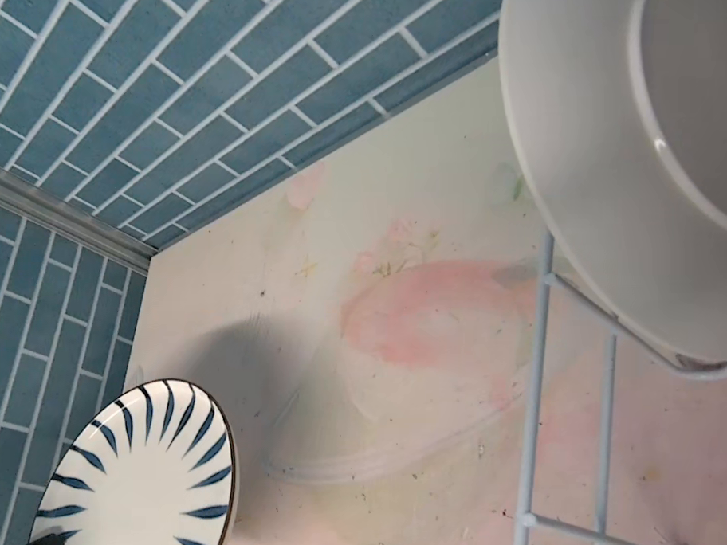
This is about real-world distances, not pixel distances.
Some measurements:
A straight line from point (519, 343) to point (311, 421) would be 17 centimeters long.
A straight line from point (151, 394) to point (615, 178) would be 35 centimeters long.
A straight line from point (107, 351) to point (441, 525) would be 57 centimeters long.
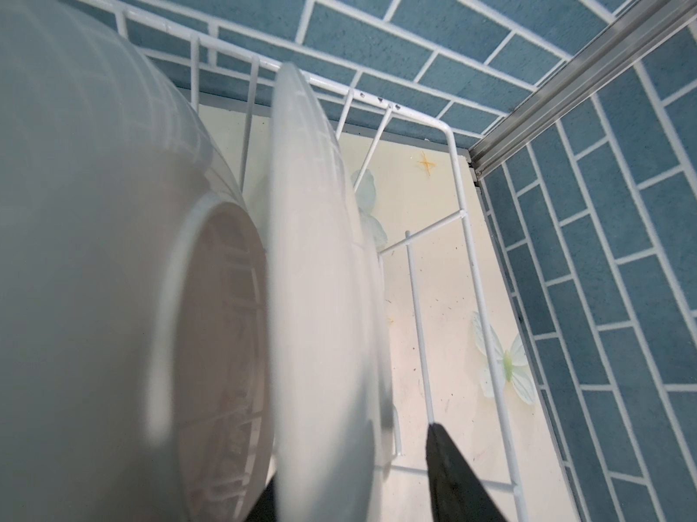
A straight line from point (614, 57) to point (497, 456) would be 40 centimeters long.
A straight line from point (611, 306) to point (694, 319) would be 7 centimeters long.
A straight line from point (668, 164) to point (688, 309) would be 13 centimeters long.
